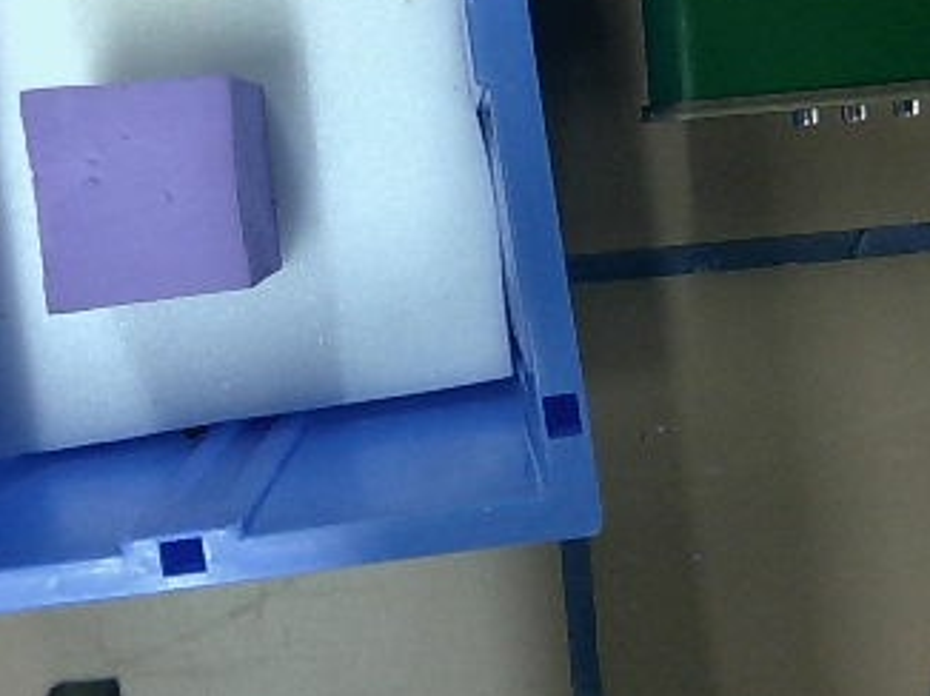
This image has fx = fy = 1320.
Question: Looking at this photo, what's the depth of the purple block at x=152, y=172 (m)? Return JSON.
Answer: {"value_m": 0.358}

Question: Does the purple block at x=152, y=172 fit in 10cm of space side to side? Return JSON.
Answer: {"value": true}

